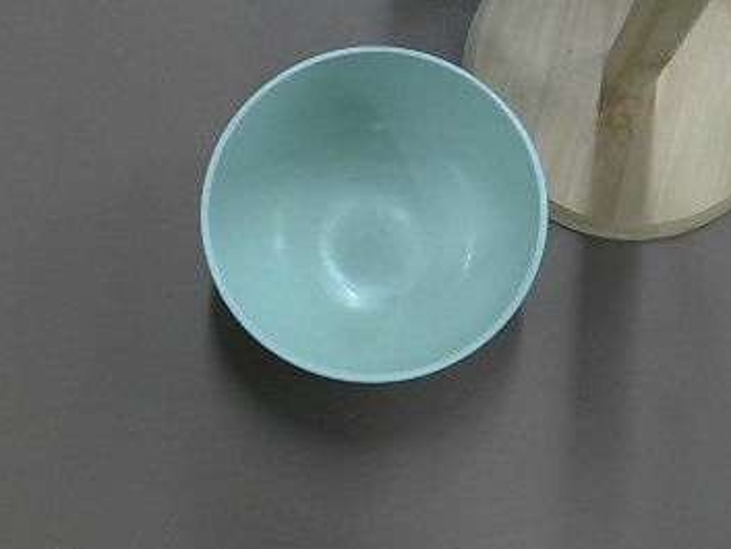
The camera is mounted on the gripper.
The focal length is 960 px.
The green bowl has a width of 5.3 inches.
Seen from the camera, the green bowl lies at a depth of 16.5 inches.
